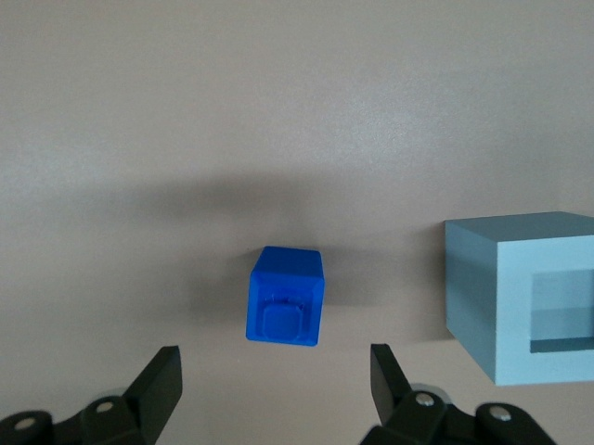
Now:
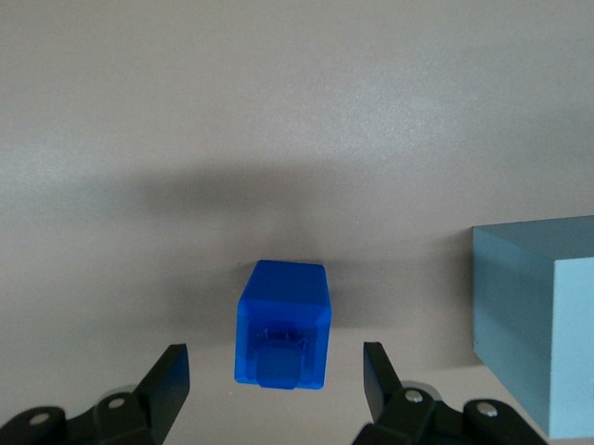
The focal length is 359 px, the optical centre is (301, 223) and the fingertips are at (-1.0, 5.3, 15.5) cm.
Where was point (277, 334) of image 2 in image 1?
[281, 299]
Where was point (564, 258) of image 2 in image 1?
[505, 240]
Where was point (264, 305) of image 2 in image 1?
[271, 276]
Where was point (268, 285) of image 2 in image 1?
[274, 263]
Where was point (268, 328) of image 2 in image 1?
[274, 294]
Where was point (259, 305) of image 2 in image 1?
[267, 276]
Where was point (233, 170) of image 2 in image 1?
[245, 170]
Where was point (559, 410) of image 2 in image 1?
[503, 364]
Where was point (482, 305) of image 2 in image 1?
[452, 287]
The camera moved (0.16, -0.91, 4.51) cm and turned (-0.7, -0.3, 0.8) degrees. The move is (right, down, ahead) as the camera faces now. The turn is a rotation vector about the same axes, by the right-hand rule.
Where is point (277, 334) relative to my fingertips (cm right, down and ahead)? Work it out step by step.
In image 1: (281, 299)
Lens distortion: small
Without the rotation = (281, 299) rotated by (0.7, 0.3, -0.8) degrees = (284, 295)
Parallax in y = 295 - 334 = -39 px
Pixels from centre = 295 - 223 = 72 px
Depth = (focal length × move down - pixels from centre × move ahead) / parallax = (359 × (-0.91) - 72 × 4.51) / (-39) = (-326.69 - 324.72) / (-39) = -651.41 / (-39) = 16.7 cm
Right of the camera = (x - centre x) × depth / focal length = (277 - 301) × 16.7 / 359 = -1.1 cm
Down from the camera = (y - centre y) × depth / focal length = (334 - 223) × 16.7 / 359 = 5.2 cm
Offset = (right, down, depth) - fingertips = (-1.1, 5.2, 16.7) - (-1.0, 5.3, 15.5) = (-0.1, -0.1, 1.2) cm
If I closed now, would that point be between the fingertips? maybe
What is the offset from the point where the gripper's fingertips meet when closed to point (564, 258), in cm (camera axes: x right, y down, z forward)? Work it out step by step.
In image 1: (505, 240)
Lens distortion: small
Without the rotation = (505, 240) rotated by (0.7, 0.3, -0.8) degrees = (508, 233)
Parallax in x = 508 - 564 = -56 px
Pixels from centre = 508 - 301 = 207 px
Depth = (focal length × move right - pixels from centre × move ahead) / parallax = (359 × 0.16 - 207 × 4.51) / (-56) = (57.44 - 933.57) / (-56) = -876.13 / (-56) = 15.6 cm
Right of the camera ≈ 11.6 cm
Down from the camera ≈ 1.6 cm
Offset = (right, down, depth) - fingertips = (11.6, 1.6, 15.6) - (-1.0, 5.3, 15.5) = (12.6, -3.7, 0.1) cm
If I closed now, would that point be between the fingertips? no
